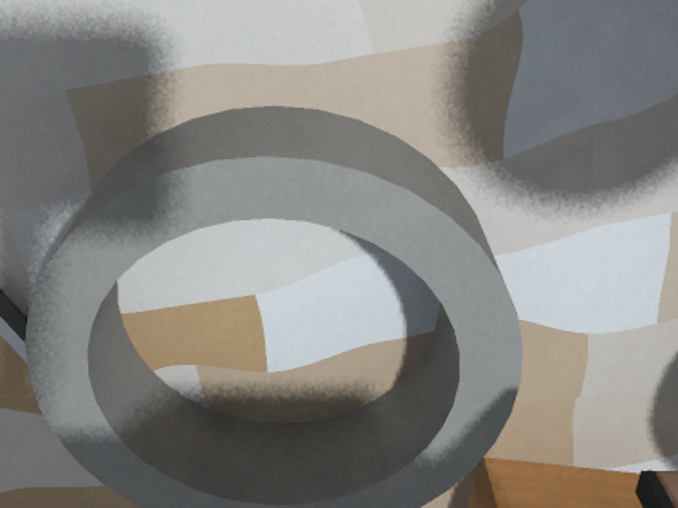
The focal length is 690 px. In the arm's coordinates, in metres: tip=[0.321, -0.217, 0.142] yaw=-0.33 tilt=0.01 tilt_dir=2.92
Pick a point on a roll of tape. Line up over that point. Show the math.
Roll of tape: pixel (259, 458)
Where the gripper would land: (295, 267)
Offset right in the picture ≈ -0.010 m
Offset up in the picture ≈ -0.049 m
Picture right, in the arm's axes = (cos(yaw), sin(yaw)) = (cos(-0.33), sin(-0.33)) = (0.946, -0.324)
Picture up, in the arm's axes = (-sin(yaw), cos(yaw)) = (0.324, 0.946)
Move = offset right × picture right + offset up × picture up = -0.010 × (0.946, -0.324) + (-0.049) × (0.324, 0.946) = (-0.025, -0.043) m
New position = tip + move = (0.321, -0.217) + (-0.025, -0.043) = (0.296, -0.260) m
Distance to move = √((-0.025)² + (-0.043)²) = 0.050 m
Lined up before the move (within 0.02 m)? 0.050 ≥ 0.02, so no
